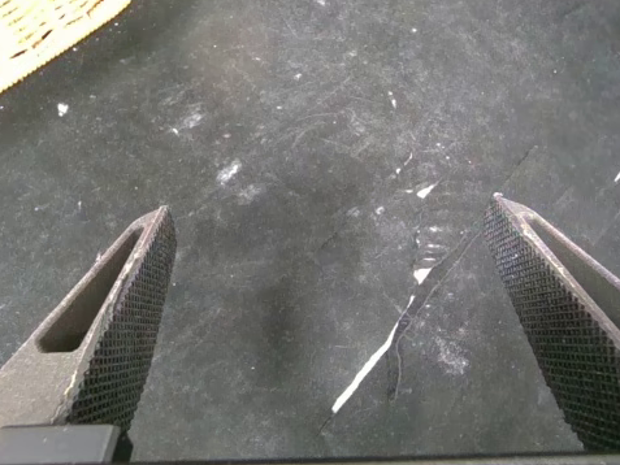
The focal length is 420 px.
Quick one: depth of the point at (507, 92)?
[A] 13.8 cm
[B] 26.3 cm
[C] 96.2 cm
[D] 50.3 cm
B
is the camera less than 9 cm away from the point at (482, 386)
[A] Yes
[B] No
B
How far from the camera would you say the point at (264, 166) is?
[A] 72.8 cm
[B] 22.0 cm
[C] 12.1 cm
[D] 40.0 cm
B
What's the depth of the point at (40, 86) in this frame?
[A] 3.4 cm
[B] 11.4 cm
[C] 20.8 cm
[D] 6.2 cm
C
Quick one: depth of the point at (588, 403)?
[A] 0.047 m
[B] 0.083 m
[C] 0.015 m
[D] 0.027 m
B
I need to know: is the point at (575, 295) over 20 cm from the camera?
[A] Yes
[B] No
B
